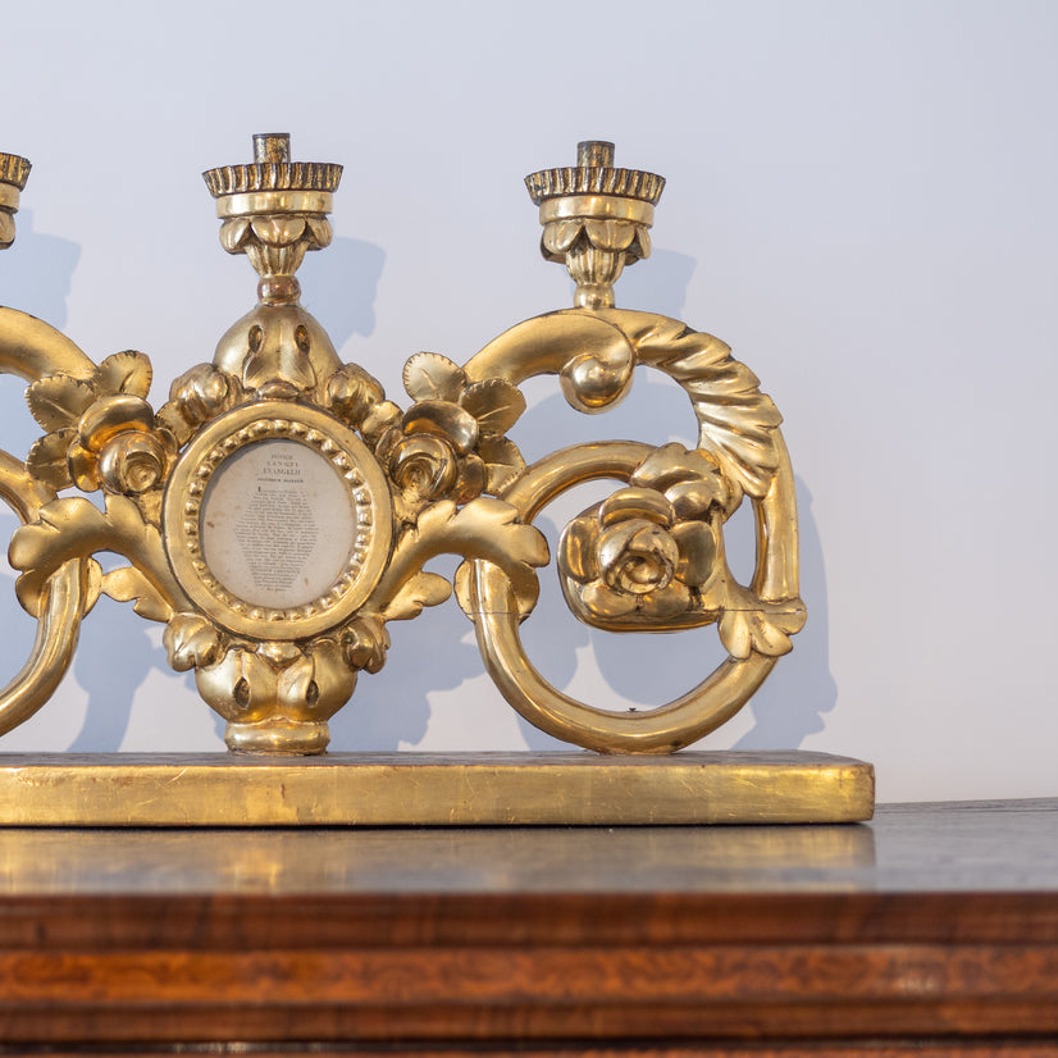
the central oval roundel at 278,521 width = 97 millimetres
